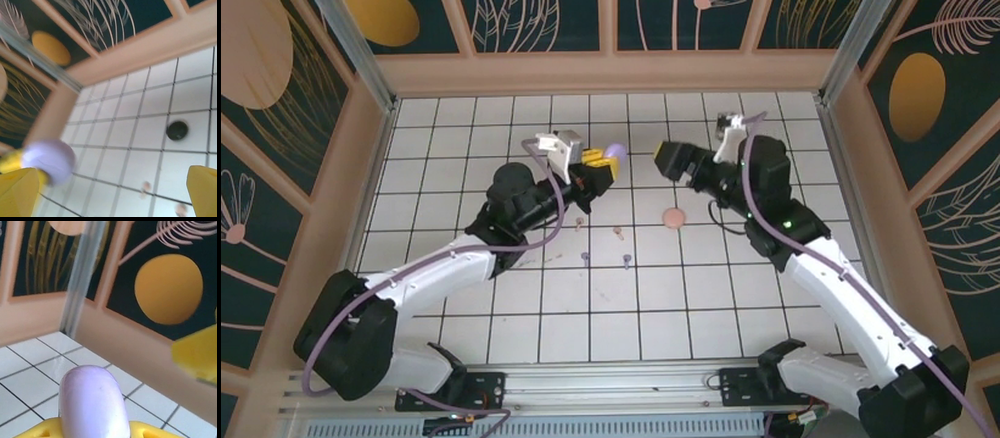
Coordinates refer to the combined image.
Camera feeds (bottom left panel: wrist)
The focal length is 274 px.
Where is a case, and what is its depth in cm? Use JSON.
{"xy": [92, 424], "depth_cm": 7.4}
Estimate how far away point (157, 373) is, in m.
0.743
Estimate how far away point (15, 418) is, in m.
0.471
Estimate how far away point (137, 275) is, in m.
0.732
